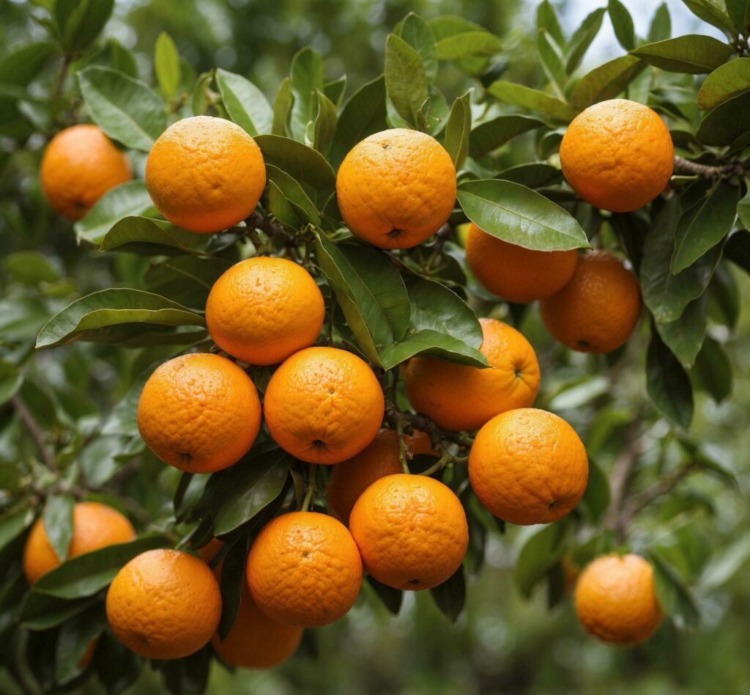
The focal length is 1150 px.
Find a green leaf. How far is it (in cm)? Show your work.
Location: (113, 315)
Endpoints: (42, 328), (202, 317)
Size in the image = sqrt((202 - 42)^2 + (328 - 317)^2) = 160 px
Real size: about 9.5 cm
Distance from the camera = focal length * real size / size in the image = 1150 * 9.5 / 160 = 68.3 cm
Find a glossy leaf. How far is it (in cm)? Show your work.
Location: (521, 216)
Endpoints: (459, 190), (588, 243)
Size in the image = sqrt((588 - 459)^2 + (243 - 190)^2) = 139 px
Real size: about 8.4 cm
Distance from the camera = focal length * real size / size in the image = 1150 * 8.4 / 139 = 69.5 cm
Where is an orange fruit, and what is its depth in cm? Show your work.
Location: (475, 384)
Endpoints: (412, 404), (535, 358)
Size in the image = sqrt((535 - 412)^2 + (404 - 358)^2) = 131 px
Real size: about 7.9 cm
Distance from the camera = focal length * real size / size in the image = 1150 * 7.9 / 131 = 69.4 cm
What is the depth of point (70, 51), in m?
0.98
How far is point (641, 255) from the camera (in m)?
0.77
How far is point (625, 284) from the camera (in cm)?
75.1
